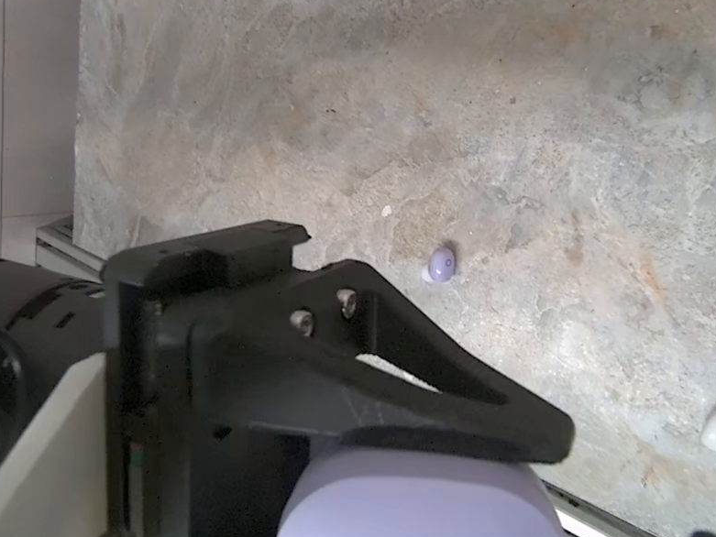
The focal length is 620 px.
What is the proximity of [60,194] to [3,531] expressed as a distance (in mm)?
723

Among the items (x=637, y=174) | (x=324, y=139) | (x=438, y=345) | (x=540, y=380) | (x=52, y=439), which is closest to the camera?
(x=52, y=439)

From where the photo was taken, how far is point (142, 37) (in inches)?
23.03

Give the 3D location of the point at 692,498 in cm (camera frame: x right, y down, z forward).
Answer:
(18.5, 11.7, 33.7)

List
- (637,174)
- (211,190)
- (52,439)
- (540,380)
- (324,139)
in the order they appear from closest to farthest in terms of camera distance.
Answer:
(52,439) → (637,174) → (540,380) → (324,139) → (211,190)

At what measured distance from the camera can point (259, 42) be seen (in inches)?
19.41

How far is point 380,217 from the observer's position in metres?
0.443

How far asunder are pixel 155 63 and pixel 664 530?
0.536m

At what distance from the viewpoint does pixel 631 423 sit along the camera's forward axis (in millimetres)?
352

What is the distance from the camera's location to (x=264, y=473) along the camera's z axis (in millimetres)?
156

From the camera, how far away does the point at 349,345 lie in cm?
16.1

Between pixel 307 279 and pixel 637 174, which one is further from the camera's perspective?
pixel 637 174

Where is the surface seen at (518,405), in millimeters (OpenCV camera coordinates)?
(35, 27, 132)

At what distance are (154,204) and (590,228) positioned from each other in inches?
16.67

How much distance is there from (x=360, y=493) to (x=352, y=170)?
0.348 m

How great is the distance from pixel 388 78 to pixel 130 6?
314mm

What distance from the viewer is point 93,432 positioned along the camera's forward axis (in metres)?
0.145

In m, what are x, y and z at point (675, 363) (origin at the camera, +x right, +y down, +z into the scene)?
(0.175, 0.049, 0.332)

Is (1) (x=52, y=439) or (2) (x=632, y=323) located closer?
(1) (x=52, y=439)

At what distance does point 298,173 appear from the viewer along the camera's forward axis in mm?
487

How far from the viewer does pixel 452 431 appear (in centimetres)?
12.4
